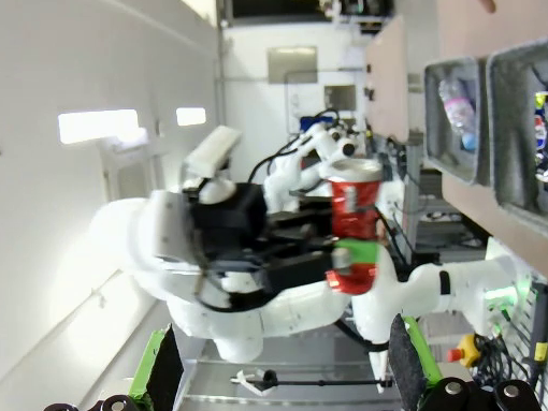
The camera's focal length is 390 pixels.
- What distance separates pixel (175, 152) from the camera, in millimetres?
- Approximately 3845 mm.
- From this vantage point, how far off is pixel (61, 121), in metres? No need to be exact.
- That's 2.11 m.
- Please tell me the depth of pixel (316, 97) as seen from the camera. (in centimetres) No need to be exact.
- Around 569 cm.
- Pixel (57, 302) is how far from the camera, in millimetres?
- Its depth is about 1995 mm.
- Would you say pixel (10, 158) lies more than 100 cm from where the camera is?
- yes
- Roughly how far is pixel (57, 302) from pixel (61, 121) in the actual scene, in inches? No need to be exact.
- About 42 in apart.
